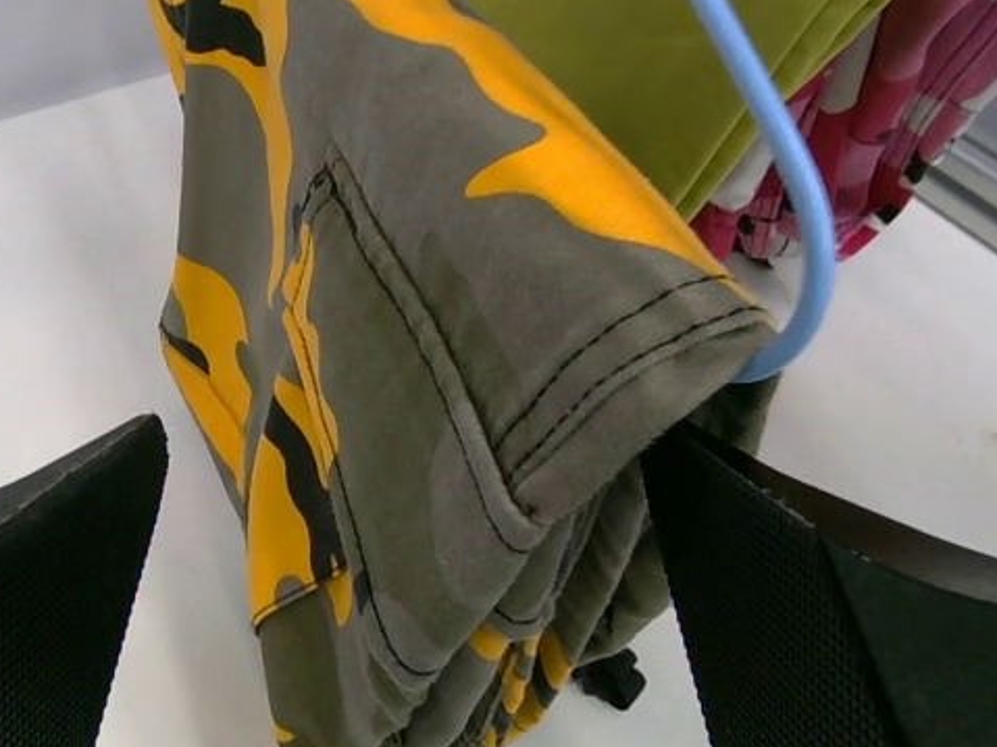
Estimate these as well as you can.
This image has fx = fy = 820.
Prompt: What's the forward offset of the cloth seen at (440, 313) from the fingertips along the tool axis? [mm] No need to be exact.
Response: About 11mm.

Prompt: what sideways move puts the gripper in line with the cloth seen at (440, 313)? [mm] No need to be exact.
Response: 7mm to the right.

